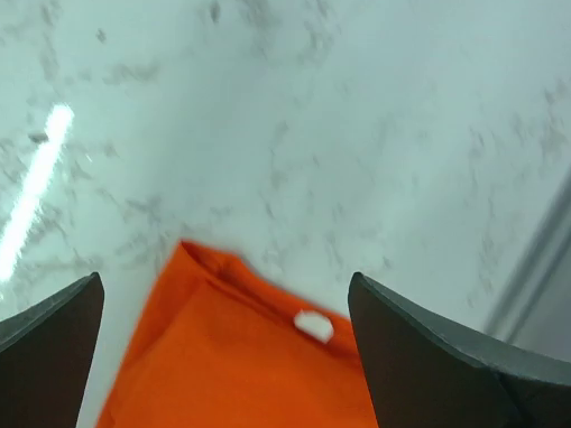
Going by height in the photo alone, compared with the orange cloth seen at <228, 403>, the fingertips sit higher.
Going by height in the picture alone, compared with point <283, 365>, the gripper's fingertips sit higher.
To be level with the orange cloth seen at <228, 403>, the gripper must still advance 22 mm.
